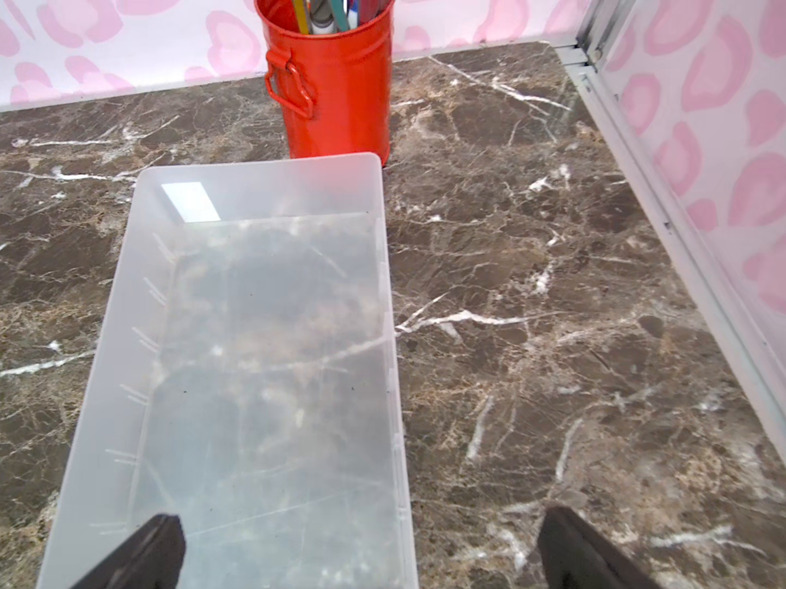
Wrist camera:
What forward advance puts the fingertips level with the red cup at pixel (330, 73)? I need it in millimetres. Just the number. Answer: 219
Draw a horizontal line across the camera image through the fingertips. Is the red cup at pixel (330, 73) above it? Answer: yes
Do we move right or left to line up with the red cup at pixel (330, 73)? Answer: left
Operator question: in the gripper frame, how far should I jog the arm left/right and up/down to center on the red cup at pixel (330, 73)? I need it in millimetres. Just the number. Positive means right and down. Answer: -17, -120
